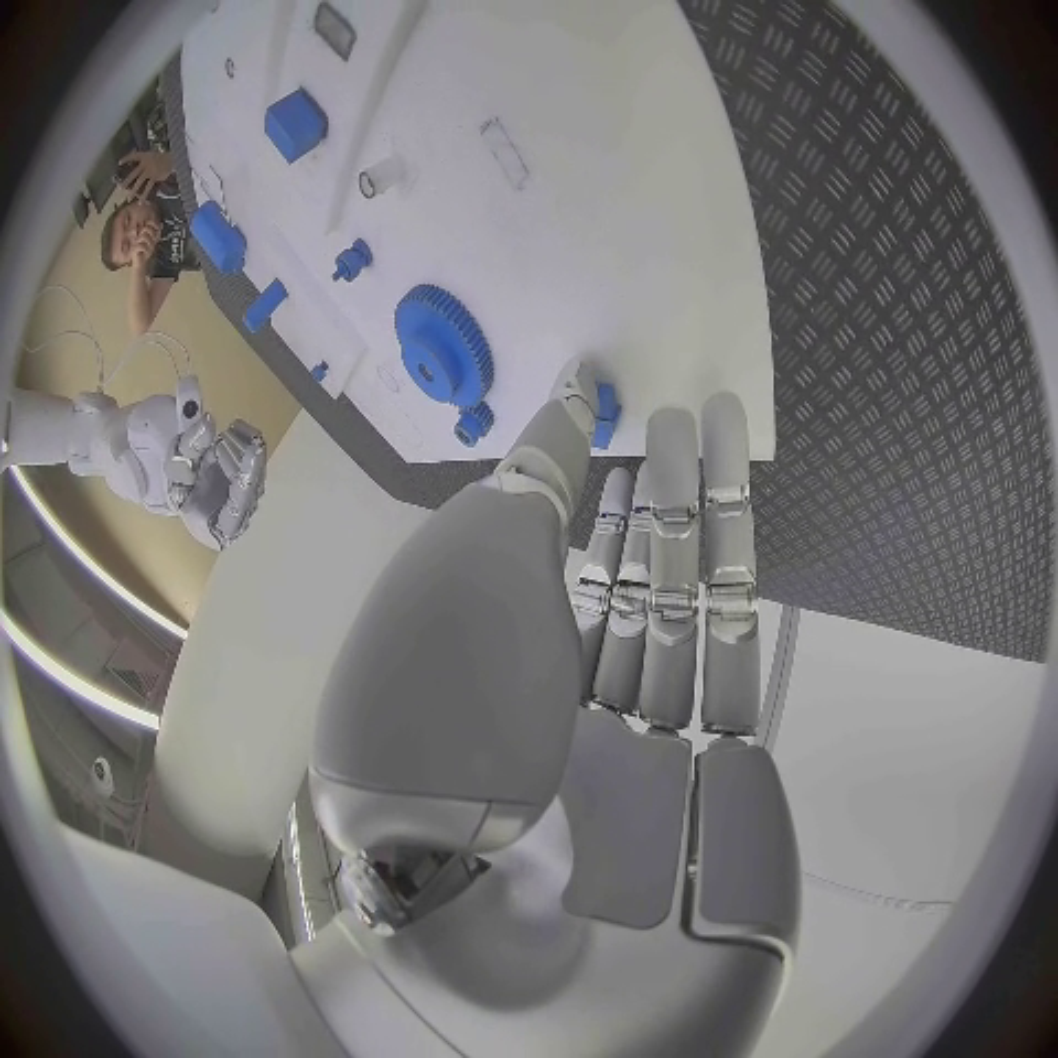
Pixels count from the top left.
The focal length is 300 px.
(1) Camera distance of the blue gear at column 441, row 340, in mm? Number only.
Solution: 126
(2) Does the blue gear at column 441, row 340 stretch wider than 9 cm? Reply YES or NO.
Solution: NO
